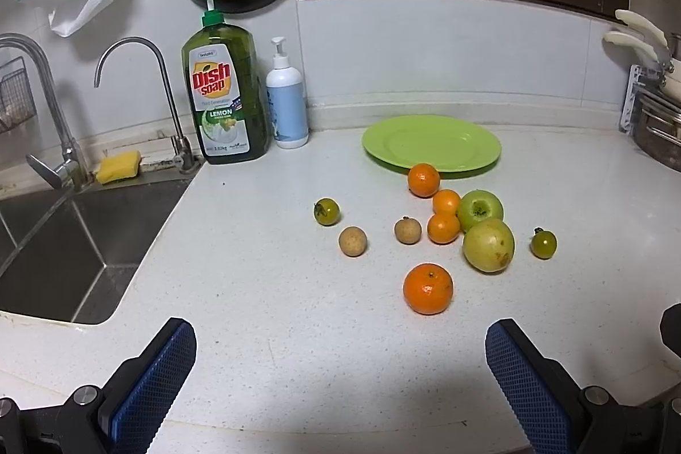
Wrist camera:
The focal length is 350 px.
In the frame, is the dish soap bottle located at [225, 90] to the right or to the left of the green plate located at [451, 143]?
left
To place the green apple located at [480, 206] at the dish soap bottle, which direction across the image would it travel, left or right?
left
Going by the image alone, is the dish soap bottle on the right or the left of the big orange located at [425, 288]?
left
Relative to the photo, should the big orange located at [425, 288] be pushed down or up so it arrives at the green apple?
up
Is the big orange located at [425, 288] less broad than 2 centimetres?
no
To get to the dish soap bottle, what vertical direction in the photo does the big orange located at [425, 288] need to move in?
up
